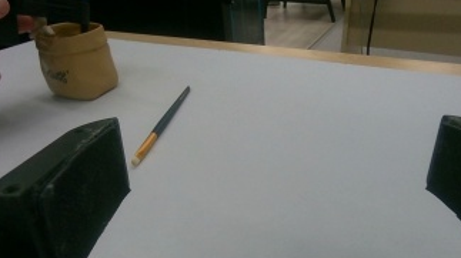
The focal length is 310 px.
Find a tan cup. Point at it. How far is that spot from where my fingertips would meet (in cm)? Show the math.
Where the fingertips would meet: at (279, 154), depth ~ 11.2 cm
Tan cup: at (76, 59), depth ~ 34.7 cm
Ahead = object depth - fingertip depth = 34.7 - 11.2 = 23.5 cm
Right of the fingertips ~ -21.0 cm
Down from the fingertips ~ -9.4 cm
Straight-line distance = sqrt(ahead**2 + right**2 + down**2) = sqrt(23.5**2 + (-21.0)**2 + (-9.4)**2) = 32.9 cm
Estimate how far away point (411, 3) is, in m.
1.347
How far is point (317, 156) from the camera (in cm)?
26.2
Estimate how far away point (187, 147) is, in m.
0.283
